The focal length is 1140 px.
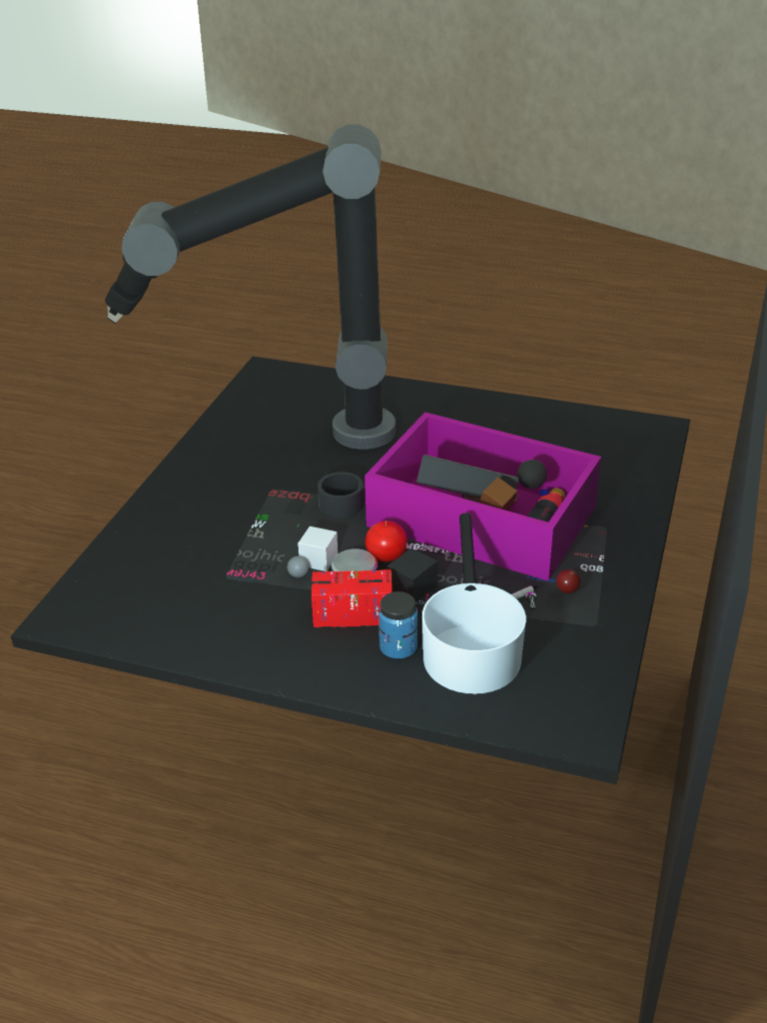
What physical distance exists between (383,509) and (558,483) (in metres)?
0.363

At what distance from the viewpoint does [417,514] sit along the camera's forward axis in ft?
7.106

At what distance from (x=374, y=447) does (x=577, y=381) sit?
1953 mm

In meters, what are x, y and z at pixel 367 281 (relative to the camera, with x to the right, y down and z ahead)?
(-0.033, -0.458, 2.275)

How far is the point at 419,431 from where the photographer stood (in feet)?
7.638

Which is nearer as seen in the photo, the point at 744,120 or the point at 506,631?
the point at 506,631

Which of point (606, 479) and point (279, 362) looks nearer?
point (606, 479)

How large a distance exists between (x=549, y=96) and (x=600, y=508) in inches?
143.19

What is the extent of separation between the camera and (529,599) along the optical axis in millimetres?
2041

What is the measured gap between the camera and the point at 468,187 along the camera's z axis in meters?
5.888

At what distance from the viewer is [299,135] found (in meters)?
6.583

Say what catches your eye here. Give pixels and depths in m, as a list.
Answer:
- jar (397, 624): 1.888 m
- ball (568, 581): 2.043 m

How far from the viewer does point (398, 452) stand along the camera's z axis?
7.412 ft

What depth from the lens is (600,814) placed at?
261.9cm

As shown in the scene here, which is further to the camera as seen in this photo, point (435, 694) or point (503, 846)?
point (503, 846)

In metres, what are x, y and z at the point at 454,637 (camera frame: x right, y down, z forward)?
(0.123, 0.218, 1.974)

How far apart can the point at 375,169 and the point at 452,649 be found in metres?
0.913

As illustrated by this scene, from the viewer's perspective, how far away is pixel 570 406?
8.550ft
